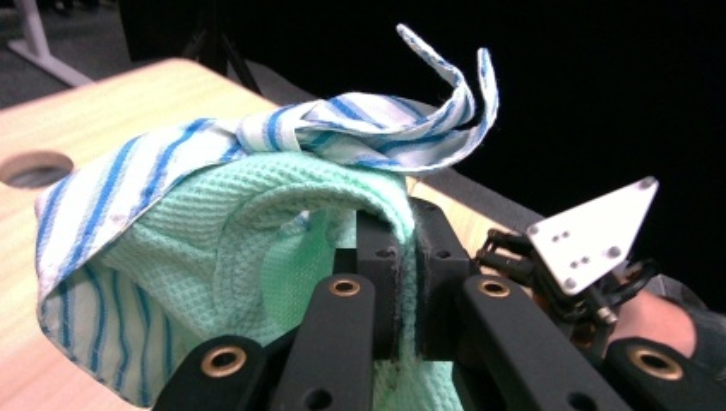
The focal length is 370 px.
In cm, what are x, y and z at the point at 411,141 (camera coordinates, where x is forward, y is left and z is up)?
(10.3, -1.3, 1.8)

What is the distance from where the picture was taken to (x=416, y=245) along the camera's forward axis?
0.282 ft

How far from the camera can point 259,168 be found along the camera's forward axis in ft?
0.31

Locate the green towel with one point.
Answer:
[257, 257]

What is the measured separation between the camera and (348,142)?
9.9 centimetres

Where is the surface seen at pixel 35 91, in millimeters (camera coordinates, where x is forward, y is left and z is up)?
(1304, 1160, 404)

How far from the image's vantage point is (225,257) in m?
0.10

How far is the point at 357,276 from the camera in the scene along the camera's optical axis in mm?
75

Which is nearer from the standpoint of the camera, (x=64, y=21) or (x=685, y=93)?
(x=685, y=93)

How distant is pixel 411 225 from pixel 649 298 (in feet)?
0.98

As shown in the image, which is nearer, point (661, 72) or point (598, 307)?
point (598, 307)

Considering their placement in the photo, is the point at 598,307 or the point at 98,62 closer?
the point at 598,307

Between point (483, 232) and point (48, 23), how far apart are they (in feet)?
6.96

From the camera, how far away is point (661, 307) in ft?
0.95

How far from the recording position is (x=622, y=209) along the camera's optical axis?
0.23 metres

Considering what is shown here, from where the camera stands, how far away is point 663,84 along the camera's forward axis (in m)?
0.86

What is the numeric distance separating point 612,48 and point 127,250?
42.40 inches

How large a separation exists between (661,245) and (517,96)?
0.60 metres

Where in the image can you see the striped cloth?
(170,168)
